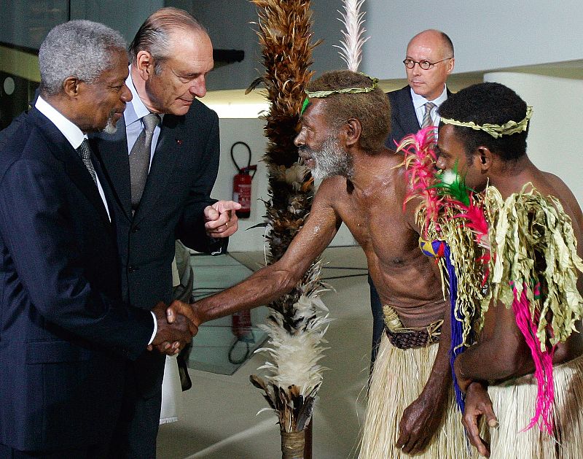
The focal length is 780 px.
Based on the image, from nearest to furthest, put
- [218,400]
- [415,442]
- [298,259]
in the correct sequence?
[415,442] → [298,259] → [218,400]

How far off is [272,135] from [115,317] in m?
1.19

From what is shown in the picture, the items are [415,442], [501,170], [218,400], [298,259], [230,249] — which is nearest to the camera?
[501,170]

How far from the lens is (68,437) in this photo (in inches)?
73.2

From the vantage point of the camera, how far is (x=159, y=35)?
2.28 metres

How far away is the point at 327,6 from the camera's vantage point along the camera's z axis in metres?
7.37

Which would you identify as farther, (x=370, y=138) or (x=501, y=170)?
(x=370, y=138)

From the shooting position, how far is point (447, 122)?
1.74 metres

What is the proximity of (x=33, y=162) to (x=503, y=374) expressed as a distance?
112 centimetres

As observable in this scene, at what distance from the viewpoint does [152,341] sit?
2.05 meters

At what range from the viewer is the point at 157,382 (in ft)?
7.89

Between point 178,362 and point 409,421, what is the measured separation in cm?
201

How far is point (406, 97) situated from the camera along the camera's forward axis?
3600 millimetres

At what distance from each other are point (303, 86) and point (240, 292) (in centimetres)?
84

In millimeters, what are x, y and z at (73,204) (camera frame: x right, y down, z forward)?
(-509, -58, 1818)

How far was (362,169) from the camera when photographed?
7.41 ft

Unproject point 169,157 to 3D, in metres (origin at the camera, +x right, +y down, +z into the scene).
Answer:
(-0.37, -0.22, 2.35)

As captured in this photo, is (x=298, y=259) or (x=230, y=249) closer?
(x=298, y=259)

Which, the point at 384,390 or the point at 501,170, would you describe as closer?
the point at 501,170

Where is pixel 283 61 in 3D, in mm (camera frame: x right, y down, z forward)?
(-27, -601, 2789)

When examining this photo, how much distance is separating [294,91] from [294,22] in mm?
241

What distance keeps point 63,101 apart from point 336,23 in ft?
19.3

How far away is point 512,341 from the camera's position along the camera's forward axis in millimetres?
1603
